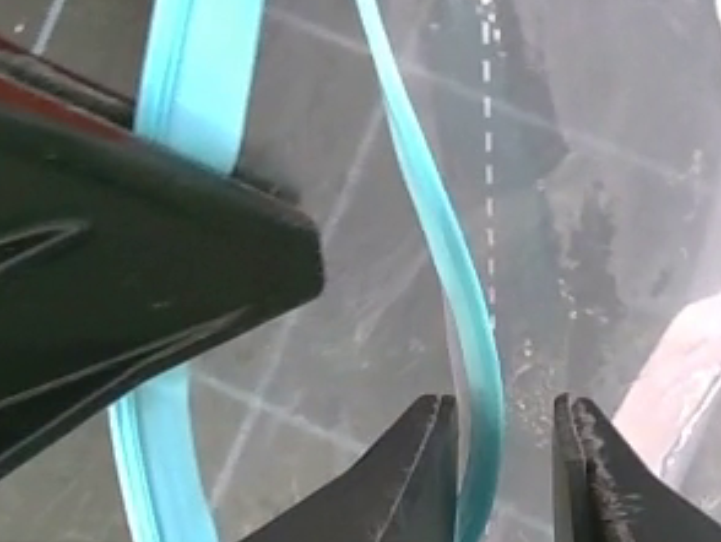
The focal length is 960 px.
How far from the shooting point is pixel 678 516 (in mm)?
94

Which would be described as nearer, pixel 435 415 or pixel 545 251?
pixel 435 415

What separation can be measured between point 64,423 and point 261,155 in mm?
179

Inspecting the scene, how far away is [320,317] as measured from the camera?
288mm

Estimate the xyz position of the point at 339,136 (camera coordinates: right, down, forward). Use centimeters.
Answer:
(-0.5, -4.0, 28.9)

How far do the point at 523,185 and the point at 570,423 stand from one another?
6.11 inches

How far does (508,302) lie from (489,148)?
0.149 feet

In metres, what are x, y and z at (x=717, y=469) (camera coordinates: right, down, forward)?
(0.101, 0.057, 0.261)

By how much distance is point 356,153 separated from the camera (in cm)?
28.8

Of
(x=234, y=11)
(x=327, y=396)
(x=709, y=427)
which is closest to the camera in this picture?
(x=234, y=11)

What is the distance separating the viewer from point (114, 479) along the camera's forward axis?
0.299m

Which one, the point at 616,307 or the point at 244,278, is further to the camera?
the point at 616,307

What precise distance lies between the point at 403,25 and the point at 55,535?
0.184 m

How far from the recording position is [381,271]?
11.20 inches

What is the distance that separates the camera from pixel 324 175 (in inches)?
11.39

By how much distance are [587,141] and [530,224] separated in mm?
29

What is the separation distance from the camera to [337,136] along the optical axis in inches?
11.38

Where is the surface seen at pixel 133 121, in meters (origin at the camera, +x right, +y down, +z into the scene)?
(-0.027, -0.018, 0.124)

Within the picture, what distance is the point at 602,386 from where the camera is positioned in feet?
0.882

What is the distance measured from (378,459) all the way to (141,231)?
39 mm

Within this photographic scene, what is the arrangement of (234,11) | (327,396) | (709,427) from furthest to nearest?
(327,396) → (709,427) → (234,11)

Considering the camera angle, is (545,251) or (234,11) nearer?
(234,11)

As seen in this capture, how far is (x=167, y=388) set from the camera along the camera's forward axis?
14.1 cm
